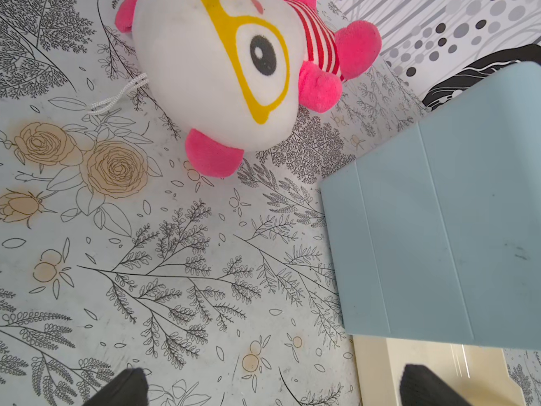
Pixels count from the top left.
What's the distance from the claw tips to the soft egg-shaped white plush toy at column 232, row 70? Around 15.2 cm to the soft egg-shaped white plush toy at column 232, row 70.
